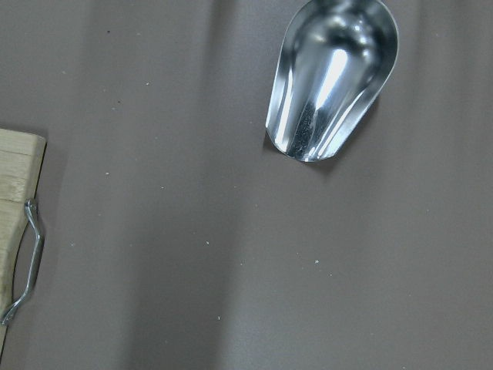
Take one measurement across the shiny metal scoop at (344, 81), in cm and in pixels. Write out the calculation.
Real span ≈ 9.2 cm
Endpoints: (277, 66), (381, 90)
Apparent span = √((381 − 277)² + (90 − 66)²) = 107 px
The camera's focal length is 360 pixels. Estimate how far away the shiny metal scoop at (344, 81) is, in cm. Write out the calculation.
Distance from the camera = focal length × real span / apparent span = 360 × 9.2 / 107 = 31.0 cm
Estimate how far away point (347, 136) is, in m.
0.317
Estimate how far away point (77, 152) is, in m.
0.347
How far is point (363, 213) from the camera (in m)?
0.330
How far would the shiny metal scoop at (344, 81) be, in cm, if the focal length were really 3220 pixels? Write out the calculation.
Distance from the camera = focal length × real span / apparent span = 3220 × 9.2 / 107 = 276.9 cm
